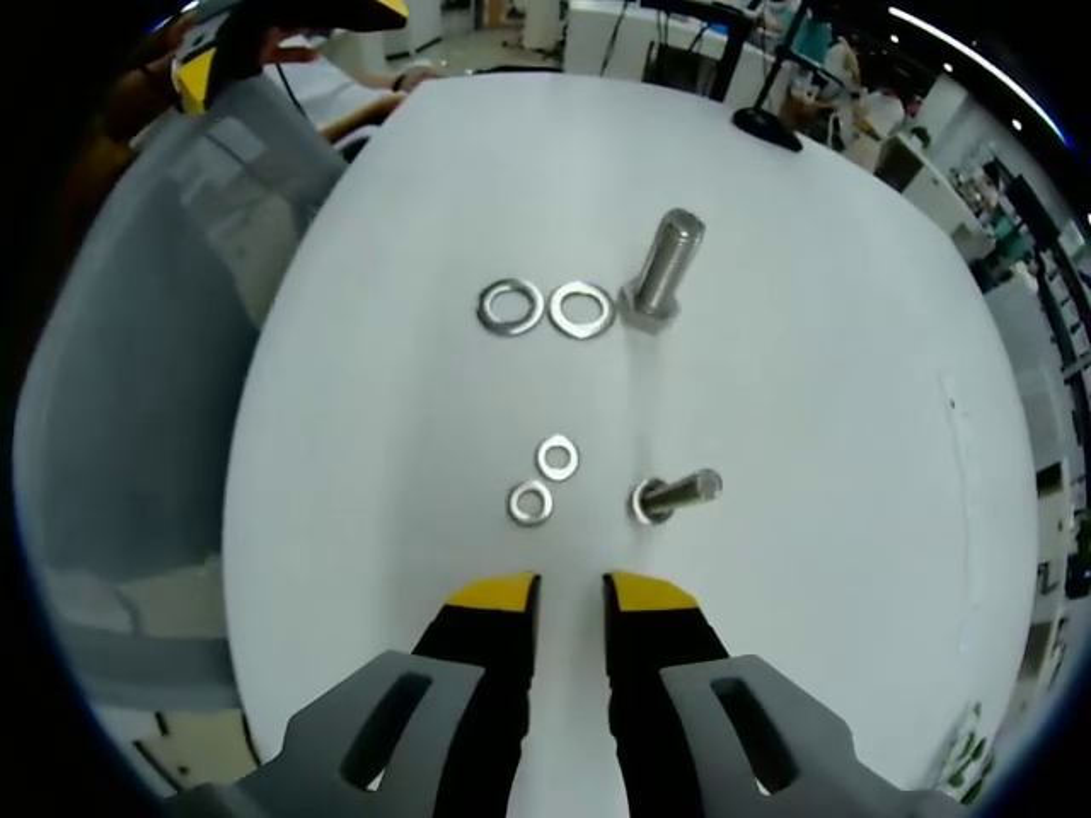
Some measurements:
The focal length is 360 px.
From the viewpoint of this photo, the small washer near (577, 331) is 17.7 cm away.
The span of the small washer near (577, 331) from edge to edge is 3.4 cm.
